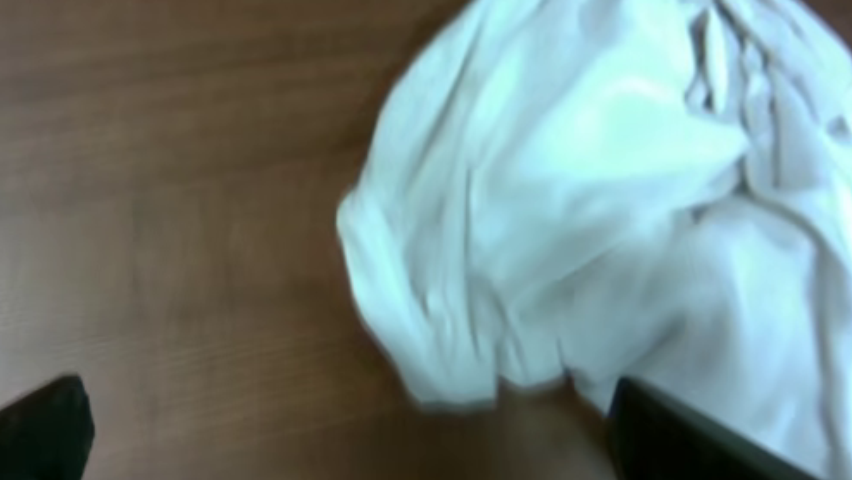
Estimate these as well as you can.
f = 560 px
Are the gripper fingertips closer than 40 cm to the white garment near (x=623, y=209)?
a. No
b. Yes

b

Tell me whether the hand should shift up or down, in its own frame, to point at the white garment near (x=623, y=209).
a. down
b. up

a

